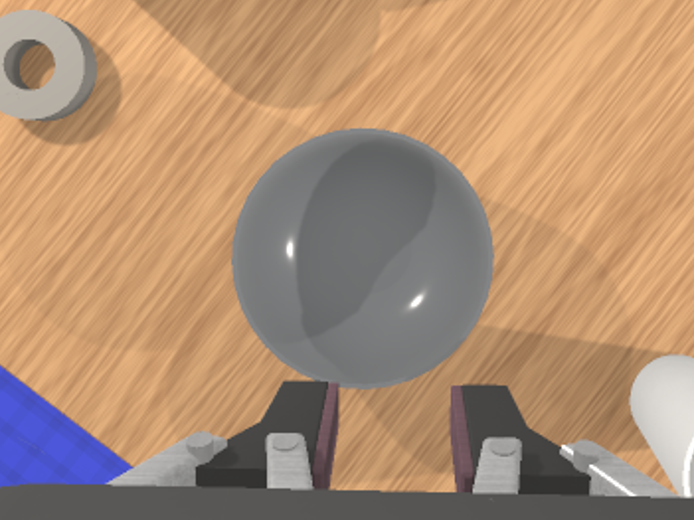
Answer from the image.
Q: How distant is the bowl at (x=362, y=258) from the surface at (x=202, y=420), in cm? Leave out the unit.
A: 15.1
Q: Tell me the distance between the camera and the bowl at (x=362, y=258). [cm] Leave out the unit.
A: 46.0
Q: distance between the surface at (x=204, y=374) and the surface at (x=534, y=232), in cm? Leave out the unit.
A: 23.8
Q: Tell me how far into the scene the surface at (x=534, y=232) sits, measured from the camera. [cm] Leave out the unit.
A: 45.5
